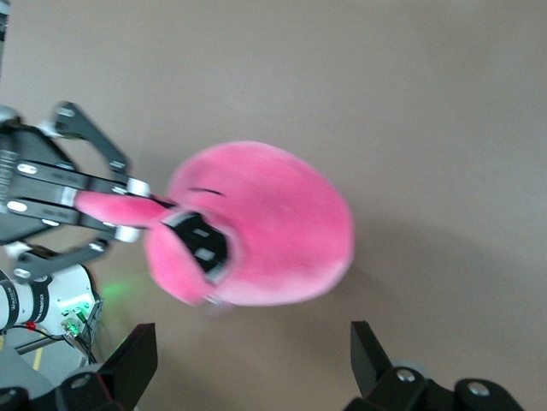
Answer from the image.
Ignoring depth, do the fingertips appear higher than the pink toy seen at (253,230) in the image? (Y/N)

N.

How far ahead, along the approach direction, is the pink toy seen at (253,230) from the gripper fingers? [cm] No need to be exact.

9 cm.

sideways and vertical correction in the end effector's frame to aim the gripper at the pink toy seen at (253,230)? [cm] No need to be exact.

1 cm to the left, 3 cm up.

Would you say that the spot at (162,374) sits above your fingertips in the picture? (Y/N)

N.

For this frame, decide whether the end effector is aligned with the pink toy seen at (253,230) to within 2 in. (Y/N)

Y.

